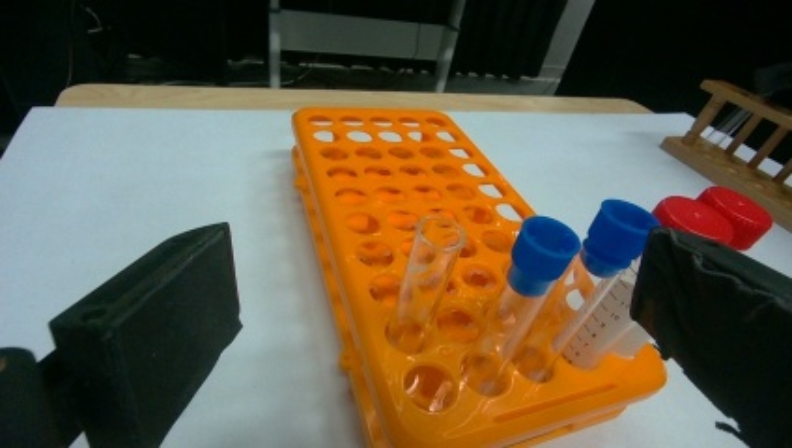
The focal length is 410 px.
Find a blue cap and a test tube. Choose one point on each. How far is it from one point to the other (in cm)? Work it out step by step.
Blue cap: pixel (546, 247), depth ≈ 11.2 cm
Test tube: pixel (432, 266), depth ≈ 12.6 cm
Gap across the image ≈ 3.1 cm
Depth gap = 12.6 − 11.2 = 1.4 cm
Distance = √(gap across the image² + depth gap²) = √(3.1² + 1.4²) = 3.4 cm
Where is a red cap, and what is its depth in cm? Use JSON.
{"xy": [744, 211], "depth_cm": 12.6}
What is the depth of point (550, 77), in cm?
274.8
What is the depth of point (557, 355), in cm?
14.8
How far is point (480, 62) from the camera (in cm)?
242.8
